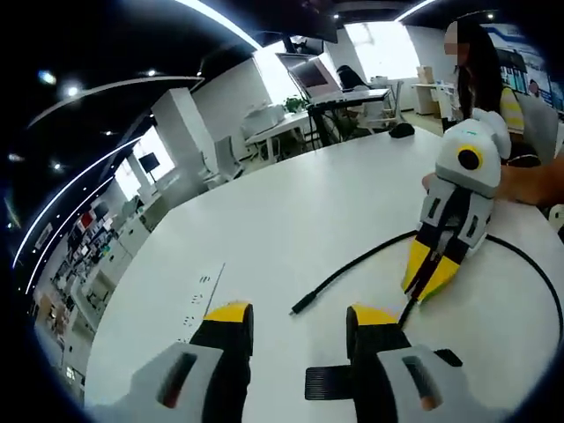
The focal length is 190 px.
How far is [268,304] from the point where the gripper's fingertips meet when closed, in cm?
10.8

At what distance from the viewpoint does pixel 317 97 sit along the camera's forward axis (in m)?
0.561

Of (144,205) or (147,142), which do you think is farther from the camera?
(147,142)

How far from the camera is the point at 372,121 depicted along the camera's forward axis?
1.505 meters

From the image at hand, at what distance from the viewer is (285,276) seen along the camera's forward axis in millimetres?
238

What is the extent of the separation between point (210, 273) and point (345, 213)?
0.257 meters

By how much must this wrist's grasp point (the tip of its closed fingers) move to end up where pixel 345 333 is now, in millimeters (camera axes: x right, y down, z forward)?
(48, 61, 26)

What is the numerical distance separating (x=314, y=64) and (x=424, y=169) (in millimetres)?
679

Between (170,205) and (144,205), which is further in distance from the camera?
(144,205)

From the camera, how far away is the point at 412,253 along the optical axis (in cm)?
14.8

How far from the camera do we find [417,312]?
135 millimetres

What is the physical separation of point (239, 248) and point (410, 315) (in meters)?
0.290

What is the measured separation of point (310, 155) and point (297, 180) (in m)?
0.167

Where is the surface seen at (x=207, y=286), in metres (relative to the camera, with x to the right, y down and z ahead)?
(-0.151, 0.116, 0.271)

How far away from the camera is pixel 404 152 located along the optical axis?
0.384m

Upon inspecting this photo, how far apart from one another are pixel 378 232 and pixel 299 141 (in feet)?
9.005

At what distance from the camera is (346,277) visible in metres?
0.203

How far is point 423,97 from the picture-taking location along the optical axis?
9.035ft

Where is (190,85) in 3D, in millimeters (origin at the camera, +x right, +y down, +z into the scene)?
(-2519, -3126, 2998)

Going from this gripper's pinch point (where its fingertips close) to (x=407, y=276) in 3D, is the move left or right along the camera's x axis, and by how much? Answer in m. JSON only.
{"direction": "right", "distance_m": 0.103}

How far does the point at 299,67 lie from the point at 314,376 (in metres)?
0.823

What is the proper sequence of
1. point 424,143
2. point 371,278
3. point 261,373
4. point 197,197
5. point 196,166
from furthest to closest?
1. point 196,166
2. point 197,197
3. point 424,143
4. point 371,278
5. point 261,373

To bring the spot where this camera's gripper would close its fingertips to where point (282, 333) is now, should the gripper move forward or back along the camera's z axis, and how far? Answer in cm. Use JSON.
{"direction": "forward", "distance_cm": 4.9}

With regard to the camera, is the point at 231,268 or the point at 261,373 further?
the point at 231,268

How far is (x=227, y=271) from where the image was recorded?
0.285 m

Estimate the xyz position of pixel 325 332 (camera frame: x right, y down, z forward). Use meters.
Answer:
(0.028, 0.114, 0.159)

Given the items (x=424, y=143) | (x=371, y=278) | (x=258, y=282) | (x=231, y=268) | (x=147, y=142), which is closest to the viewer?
(x=371, y=278)
